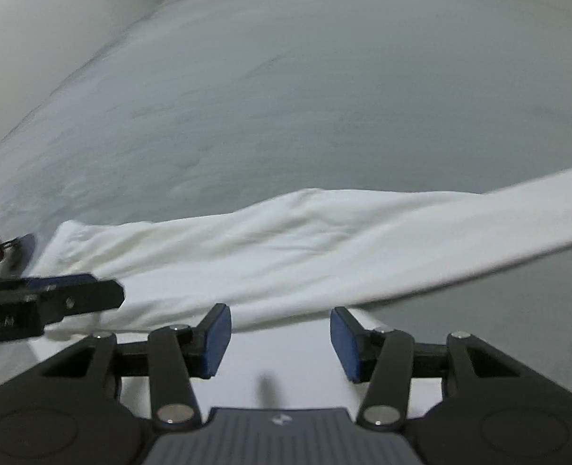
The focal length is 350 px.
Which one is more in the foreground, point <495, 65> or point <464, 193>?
point <464, 193>
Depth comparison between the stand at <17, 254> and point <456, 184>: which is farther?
the stand at <17, 254>
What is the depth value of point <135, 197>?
about 13.6 inches
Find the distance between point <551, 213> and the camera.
about 7.4 inches
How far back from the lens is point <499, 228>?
about 7.8 inches
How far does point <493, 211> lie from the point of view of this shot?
about 8.1 inches
